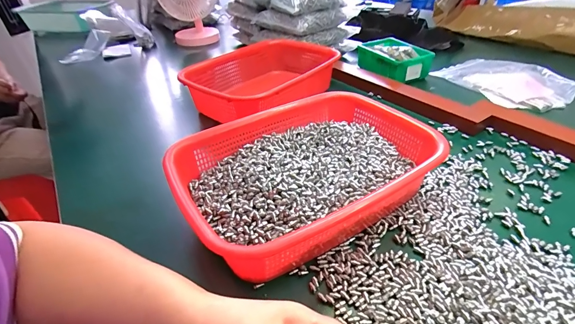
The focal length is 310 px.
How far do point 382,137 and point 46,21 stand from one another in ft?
4.032

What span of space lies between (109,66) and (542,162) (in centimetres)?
103.9

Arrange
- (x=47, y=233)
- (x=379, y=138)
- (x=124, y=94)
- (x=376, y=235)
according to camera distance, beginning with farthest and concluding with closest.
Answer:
(x=124, y=94) > (x=379, y=138) > (x=376, y=235) > (x=47, y=233)

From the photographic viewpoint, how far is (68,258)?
0.816 ft

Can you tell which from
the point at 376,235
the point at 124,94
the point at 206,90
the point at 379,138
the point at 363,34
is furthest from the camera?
the point at 124,94

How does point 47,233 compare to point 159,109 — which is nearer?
point 47,233

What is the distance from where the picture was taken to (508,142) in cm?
45.3

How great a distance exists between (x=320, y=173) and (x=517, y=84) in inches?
19.71

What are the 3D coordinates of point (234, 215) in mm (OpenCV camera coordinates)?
(-54, 55, 315)

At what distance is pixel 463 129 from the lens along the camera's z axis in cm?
48.6

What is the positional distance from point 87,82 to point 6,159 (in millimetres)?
358

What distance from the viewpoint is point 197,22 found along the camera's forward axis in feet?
3.309

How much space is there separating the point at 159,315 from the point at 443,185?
34.4 centimetres

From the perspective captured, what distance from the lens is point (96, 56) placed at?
34.21 inches

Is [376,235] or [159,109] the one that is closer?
[376,235]

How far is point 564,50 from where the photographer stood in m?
0.700

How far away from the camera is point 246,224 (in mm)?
307

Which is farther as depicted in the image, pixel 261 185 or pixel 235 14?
pixel 235 14

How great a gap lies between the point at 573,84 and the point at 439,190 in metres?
0.404

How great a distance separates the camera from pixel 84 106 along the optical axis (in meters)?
1.176

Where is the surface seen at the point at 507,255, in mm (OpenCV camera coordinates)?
(210, 89, 293)

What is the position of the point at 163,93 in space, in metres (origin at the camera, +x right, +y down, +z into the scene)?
(-0.450, -0.250, 1.115)

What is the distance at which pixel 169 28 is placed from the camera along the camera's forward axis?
1.128 meters
